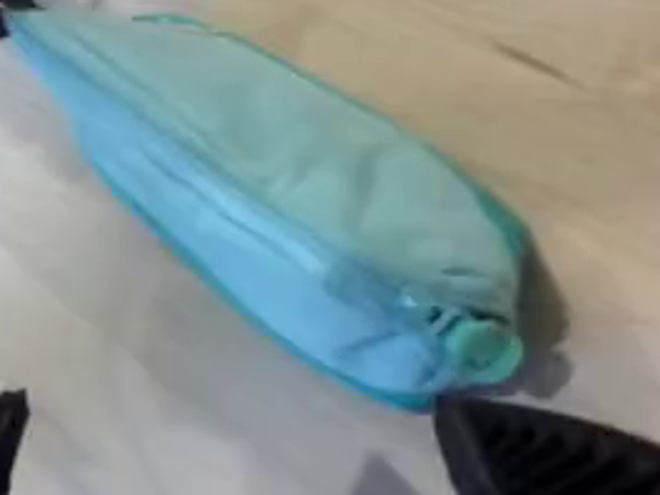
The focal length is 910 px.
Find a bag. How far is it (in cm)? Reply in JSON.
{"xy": [315, 210], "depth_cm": 27.3}
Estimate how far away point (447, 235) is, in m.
0.276
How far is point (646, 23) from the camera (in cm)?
31.2
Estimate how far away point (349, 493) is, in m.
0.342
